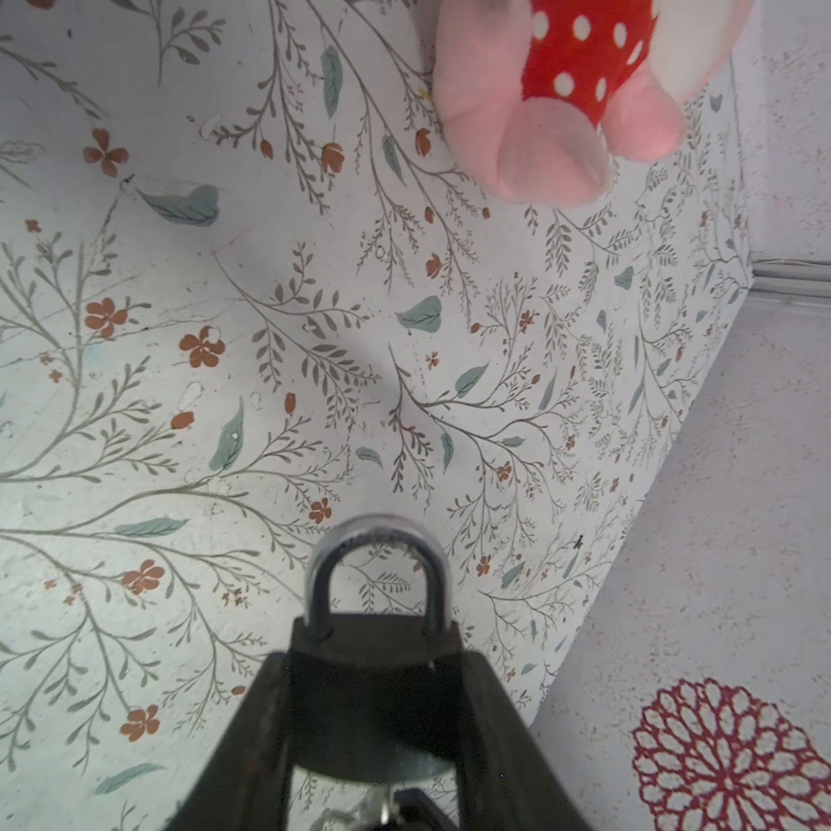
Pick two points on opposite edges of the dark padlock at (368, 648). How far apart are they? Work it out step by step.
Real size: about 3.2 cm
Edges: (290, 648), (461, 648)
Size in the image = 461 - 290 = 171 px
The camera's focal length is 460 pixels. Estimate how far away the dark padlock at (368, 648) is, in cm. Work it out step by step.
Depth = focal length * real size / size in the image = 460 * 3.2 / 171 = 8.6 cm
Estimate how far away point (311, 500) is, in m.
0.245
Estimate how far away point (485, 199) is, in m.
0.262
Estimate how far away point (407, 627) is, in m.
0.092
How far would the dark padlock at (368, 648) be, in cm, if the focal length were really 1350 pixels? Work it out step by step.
Depth = focal length * real size / size in the image = 1350 * 3.2 / 171 = 25.3 cm
